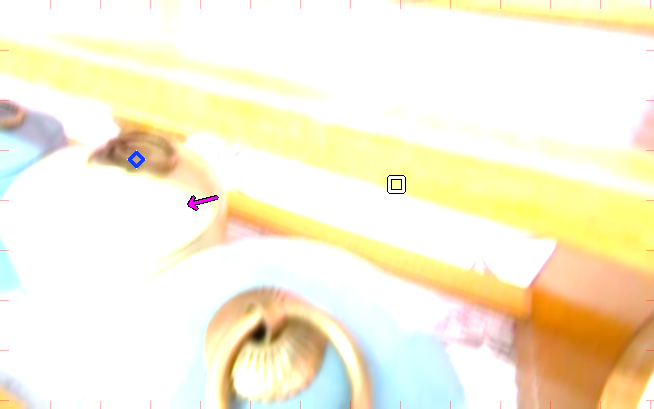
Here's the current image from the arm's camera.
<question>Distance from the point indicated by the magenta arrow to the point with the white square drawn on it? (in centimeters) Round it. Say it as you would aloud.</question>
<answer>nine centimetres</answer>
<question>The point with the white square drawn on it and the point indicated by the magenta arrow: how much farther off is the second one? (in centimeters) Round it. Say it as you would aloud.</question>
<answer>seven centimetres</answer>
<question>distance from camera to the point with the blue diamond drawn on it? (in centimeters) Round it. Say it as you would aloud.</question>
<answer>twelve centimetres</answer>
